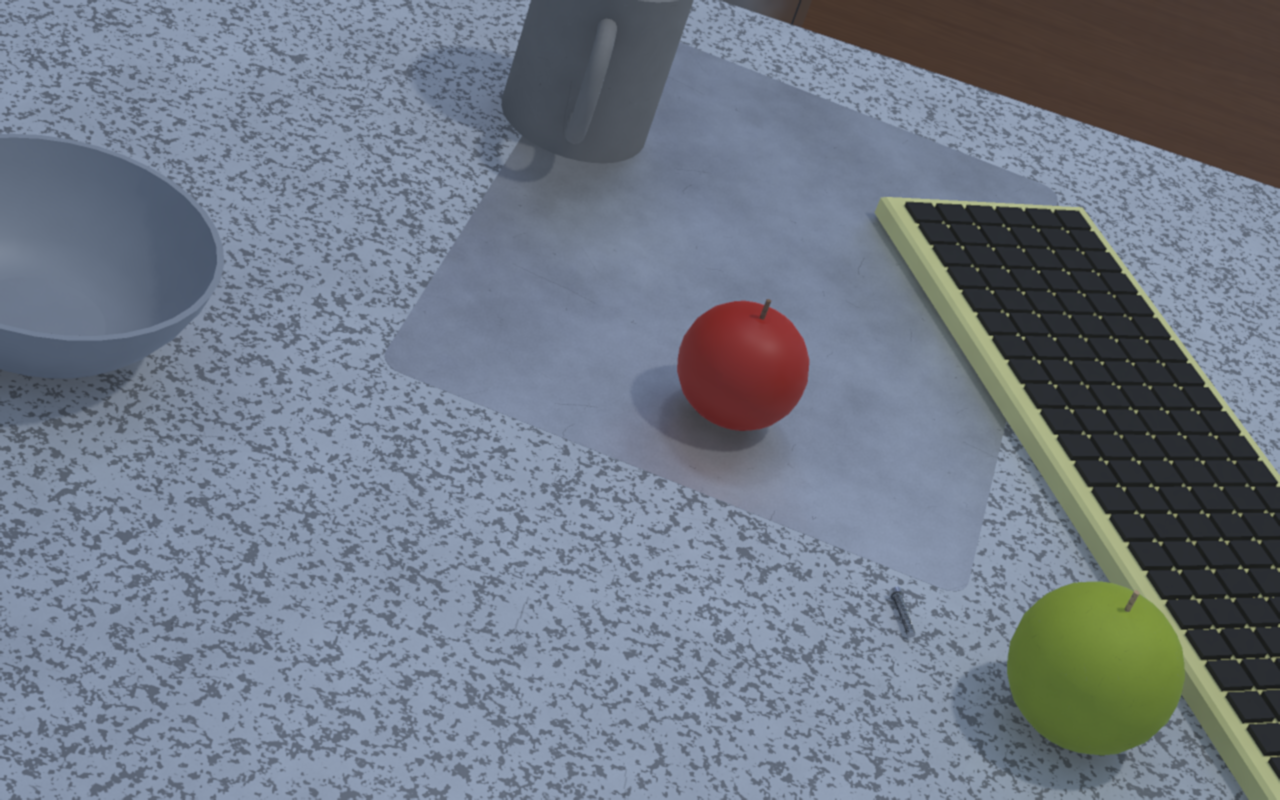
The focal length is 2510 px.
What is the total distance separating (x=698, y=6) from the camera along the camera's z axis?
1.49 metres

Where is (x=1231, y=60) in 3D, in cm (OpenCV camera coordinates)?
(81.1, -46.6, 344.3)

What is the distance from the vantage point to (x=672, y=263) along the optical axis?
1262mm

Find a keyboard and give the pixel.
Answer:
[1122, 442]

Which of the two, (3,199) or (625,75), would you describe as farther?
(625,75)

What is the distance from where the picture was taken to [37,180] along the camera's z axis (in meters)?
1.11

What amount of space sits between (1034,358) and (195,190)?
423 millimetres

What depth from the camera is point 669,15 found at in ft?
4.17

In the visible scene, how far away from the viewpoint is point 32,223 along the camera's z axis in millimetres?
1109

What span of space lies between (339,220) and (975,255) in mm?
340

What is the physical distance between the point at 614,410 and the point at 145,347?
229 millimetres

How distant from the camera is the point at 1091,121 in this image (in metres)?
3.18

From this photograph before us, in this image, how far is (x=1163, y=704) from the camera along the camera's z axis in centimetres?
102.6

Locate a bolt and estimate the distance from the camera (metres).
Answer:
[902,610], 1.092 metres

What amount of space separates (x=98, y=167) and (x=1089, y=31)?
2.46m

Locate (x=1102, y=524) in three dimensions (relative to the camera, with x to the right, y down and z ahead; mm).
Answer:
(215, 58, 1167)

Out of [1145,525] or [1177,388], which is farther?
[1177,388]

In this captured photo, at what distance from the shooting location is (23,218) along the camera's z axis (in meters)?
1.11
